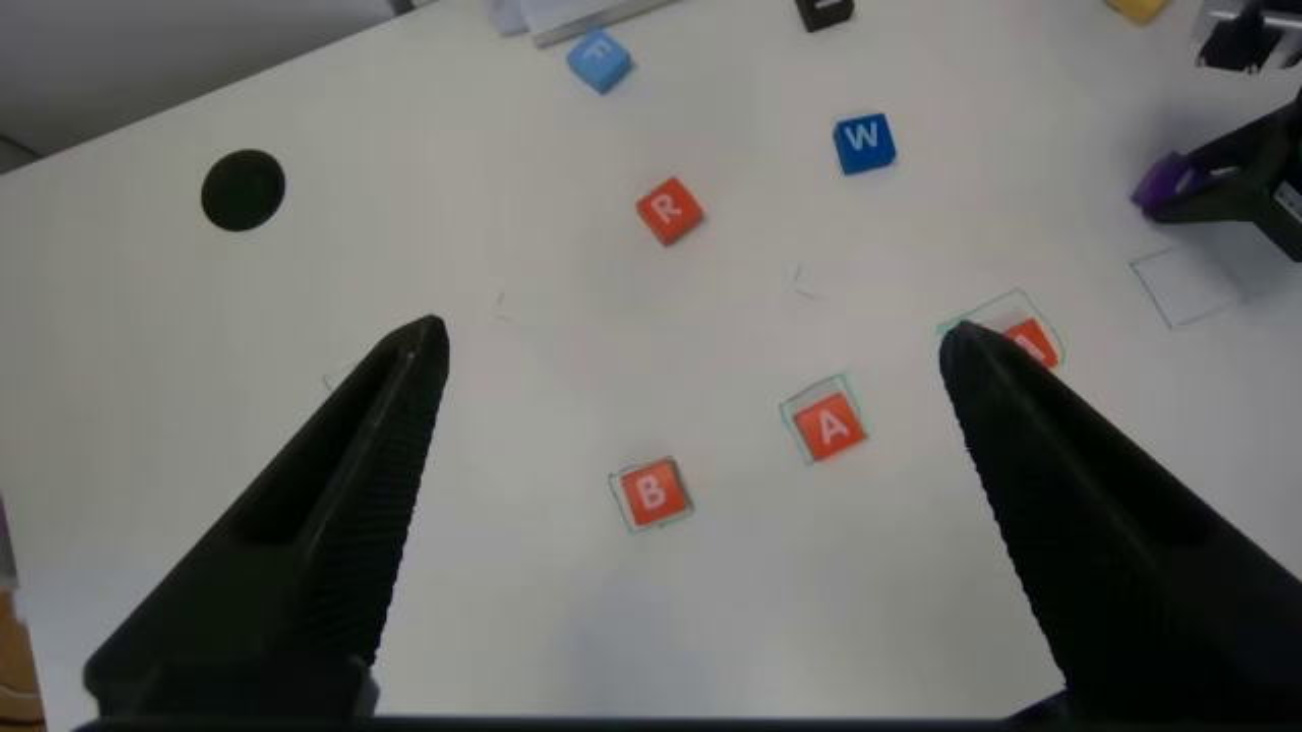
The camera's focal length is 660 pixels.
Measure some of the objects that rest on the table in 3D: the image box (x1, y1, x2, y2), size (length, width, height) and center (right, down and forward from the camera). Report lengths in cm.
blue letter block: [834, 114, 897, 175], [3.3, 3.1, 1.6], [13.1, -13.6, 41.0] cm
blue letter block: [568, 28, 633, 94], [3.3, 3.1, 1.8], [-3.3, -19.6, 42.8] cm

